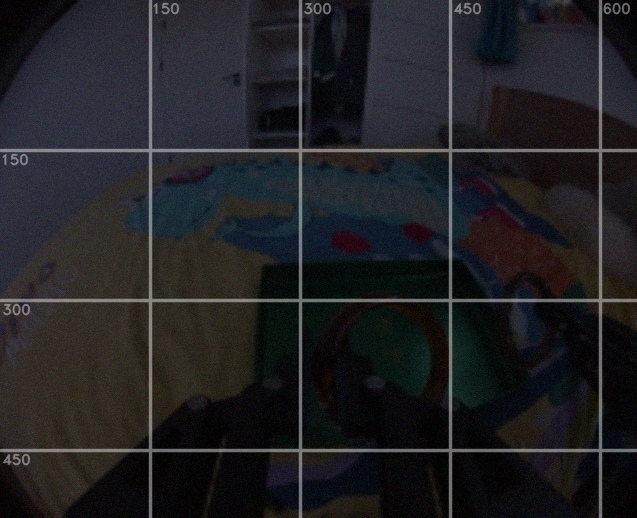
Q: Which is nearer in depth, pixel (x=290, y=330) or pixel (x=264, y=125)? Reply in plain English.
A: pixel (x=290, y=330)
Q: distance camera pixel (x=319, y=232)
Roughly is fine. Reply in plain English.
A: It's about 17 inches away.
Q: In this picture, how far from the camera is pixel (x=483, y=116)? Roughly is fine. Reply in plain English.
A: About 41 inches from the camera.
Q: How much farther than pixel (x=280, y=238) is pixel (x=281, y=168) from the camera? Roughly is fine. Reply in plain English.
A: Roughly 12 inches farther from the camera.
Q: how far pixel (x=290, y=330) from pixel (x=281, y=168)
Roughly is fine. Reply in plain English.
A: My estimate is 23 inches.
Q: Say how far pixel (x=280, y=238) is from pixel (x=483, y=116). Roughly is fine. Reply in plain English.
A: My estimate is 60 inches.
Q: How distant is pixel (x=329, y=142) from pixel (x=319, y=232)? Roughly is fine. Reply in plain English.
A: Around 53 inches.
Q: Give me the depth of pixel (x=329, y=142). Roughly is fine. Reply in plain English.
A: Maybe 59 inches.
